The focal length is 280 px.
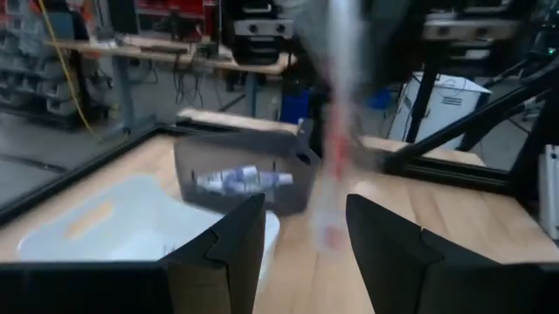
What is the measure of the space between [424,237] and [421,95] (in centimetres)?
175.4

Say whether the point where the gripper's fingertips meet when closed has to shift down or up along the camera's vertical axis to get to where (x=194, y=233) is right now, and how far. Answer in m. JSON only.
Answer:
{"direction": "down", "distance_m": 0.068}

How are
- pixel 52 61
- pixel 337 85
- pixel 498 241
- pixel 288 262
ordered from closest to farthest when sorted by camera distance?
pixel 337 85, pixel 288 262, pixel 498 241, pixel 52 61

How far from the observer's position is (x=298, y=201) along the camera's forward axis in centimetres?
40.9

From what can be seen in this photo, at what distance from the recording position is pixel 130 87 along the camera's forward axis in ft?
8.595

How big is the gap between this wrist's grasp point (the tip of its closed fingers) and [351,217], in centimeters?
1.8

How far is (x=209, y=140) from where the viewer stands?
1.500ft

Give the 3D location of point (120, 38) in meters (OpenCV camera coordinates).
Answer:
(-1.280, -0.959, 2.218)

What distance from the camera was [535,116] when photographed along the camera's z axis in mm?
458

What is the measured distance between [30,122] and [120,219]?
3.192m

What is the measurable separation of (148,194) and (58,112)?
2.778 m

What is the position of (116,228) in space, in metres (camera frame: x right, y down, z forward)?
(-0.186, 0.077, 0.316)

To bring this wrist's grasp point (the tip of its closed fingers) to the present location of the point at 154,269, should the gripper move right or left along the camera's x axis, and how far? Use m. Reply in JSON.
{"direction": "left", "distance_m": 0.026}

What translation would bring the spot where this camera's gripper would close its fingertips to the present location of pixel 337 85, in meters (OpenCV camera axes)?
(0.015, -0.052, 0.016)

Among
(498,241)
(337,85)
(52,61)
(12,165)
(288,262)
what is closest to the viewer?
(337,85)

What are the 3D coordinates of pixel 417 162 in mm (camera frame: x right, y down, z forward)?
(267, 6, 556)

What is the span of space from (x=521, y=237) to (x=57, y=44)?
8.867ft

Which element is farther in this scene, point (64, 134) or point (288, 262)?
point (64, 134)

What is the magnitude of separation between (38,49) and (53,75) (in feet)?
0.696

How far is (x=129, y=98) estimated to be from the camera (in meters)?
2.644

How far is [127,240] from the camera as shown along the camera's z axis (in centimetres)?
33.3

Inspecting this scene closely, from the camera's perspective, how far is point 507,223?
0.438 m

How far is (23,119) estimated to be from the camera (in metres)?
2.646

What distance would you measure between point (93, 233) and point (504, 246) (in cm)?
51.9

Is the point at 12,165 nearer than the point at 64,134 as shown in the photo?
Yes

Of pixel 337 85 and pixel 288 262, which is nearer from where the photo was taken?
pixel 337 85

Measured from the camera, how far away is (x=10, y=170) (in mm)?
1923
